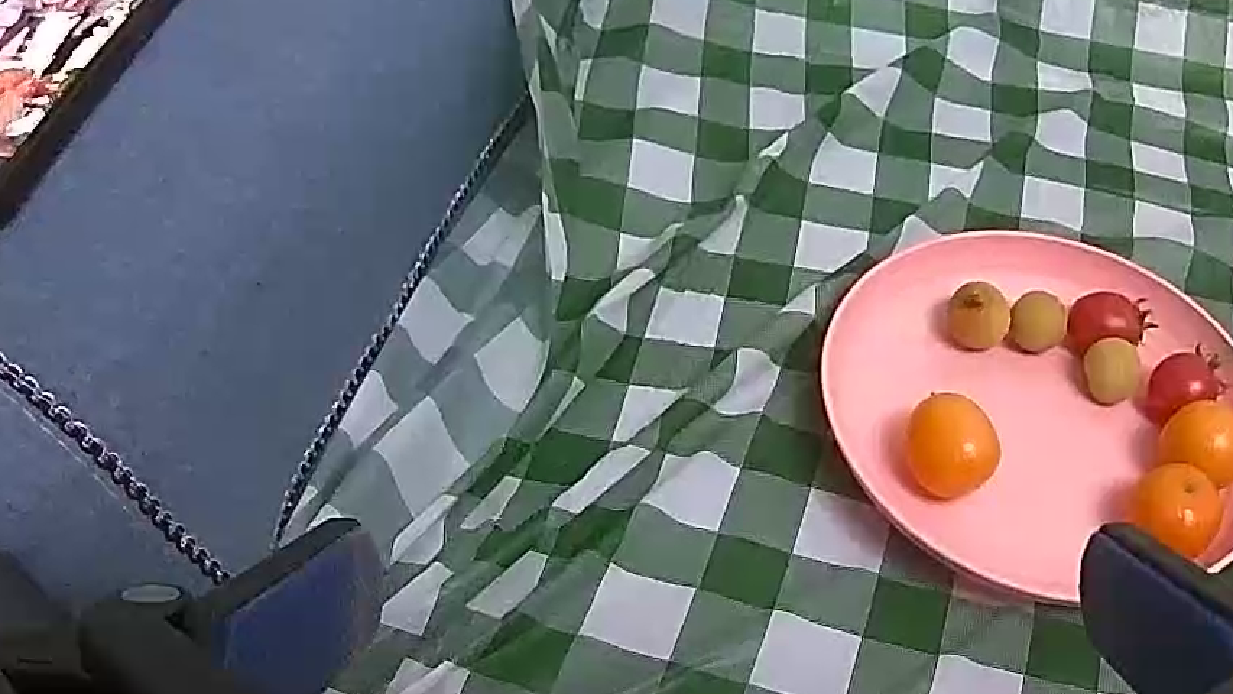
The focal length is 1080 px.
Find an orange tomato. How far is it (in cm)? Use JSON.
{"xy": [947, 443], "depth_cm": 39.2}
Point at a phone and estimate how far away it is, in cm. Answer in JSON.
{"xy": [15, 77], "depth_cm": 27.8}
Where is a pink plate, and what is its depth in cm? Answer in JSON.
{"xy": [1074, 456], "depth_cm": 42.2}
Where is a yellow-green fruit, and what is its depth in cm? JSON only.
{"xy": [979, 313], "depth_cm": 45.1}
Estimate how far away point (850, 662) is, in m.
0.352
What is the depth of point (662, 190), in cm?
52.0
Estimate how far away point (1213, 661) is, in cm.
9.9
